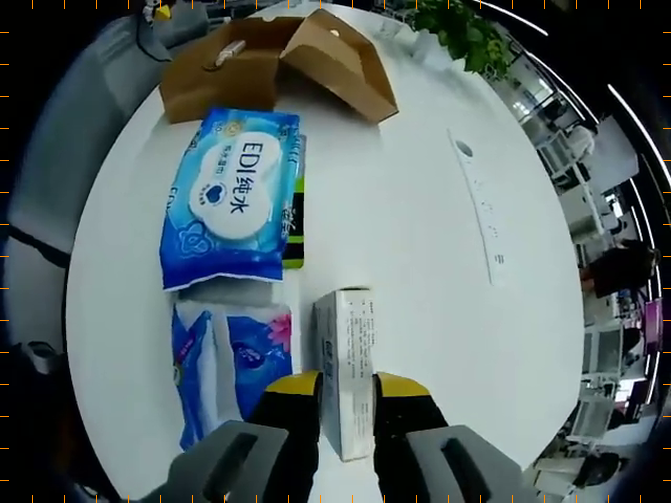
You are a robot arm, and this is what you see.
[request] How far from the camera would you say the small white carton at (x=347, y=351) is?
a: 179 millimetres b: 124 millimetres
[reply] b
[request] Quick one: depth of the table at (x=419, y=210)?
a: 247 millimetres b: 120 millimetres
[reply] a
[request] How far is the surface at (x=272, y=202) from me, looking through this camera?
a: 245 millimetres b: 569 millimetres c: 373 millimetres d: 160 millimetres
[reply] d
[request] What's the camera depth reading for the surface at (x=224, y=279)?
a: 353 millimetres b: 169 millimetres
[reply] b
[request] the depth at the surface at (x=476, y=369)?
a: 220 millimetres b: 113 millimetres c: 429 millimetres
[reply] a
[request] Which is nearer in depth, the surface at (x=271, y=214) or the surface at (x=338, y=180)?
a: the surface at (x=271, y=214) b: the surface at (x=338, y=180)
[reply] a
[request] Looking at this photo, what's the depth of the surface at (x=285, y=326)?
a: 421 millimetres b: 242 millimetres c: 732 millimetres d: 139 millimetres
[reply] d
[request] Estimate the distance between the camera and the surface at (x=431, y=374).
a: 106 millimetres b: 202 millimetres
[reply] b
